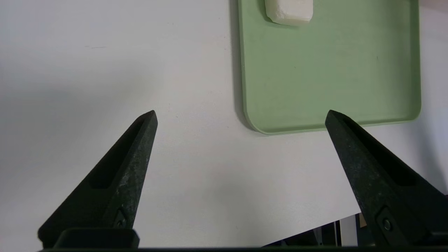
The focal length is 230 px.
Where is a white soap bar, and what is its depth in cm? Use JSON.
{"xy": [289, 12], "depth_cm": 26.6}
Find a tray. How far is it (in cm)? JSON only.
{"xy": [336, 64], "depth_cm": 33.5}
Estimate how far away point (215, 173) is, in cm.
25.9
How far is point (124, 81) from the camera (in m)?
0.219
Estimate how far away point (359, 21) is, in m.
0.355
